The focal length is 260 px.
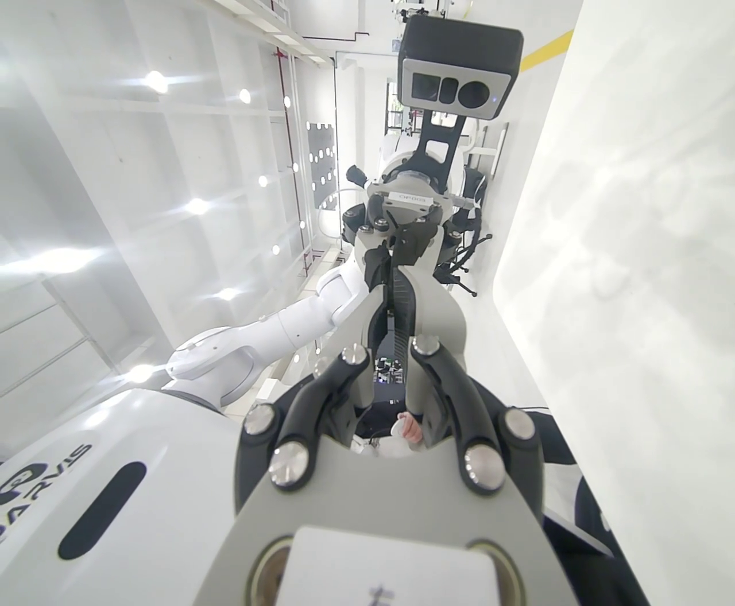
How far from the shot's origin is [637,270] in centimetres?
23.6

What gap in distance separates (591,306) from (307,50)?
732.0 centimetres

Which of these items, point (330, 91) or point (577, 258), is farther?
point (330, 91)

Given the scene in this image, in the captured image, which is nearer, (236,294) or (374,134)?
(236,294)

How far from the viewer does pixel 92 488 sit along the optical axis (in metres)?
0.24

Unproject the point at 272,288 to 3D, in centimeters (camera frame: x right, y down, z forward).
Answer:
(-258.2, 11.5, 560.8)

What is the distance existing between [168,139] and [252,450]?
16.991ft

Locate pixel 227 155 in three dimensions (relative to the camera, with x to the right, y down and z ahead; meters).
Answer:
(-2.841, -2.233, 4.456)

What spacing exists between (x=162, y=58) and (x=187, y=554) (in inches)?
215.94

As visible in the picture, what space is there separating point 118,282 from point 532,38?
522.3 centimetres

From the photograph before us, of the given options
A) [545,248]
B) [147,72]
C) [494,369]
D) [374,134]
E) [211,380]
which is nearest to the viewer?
[545,248]

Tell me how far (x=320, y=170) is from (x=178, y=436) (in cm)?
658.1

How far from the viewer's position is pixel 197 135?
3.98 m

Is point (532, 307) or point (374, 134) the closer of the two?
point (532, 307)

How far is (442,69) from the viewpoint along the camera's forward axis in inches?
5.60

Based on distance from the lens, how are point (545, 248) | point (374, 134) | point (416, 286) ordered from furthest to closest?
1. point (374, 134)
2. point (545, 248)
3. point (416, 286)

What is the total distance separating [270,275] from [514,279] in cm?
581.6

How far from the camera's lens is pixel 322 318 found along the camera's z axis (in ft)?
1.66

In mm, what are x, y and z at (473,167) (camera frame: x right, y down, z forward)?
(1038, -1433, 3166)

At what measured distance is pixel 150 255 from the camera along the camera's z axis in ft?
11.52

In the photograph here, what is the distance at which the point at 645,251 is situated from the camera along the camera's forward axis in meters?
0.23

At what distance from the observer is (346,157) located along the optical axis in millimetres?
5858

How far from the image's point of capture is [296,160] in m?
6.00
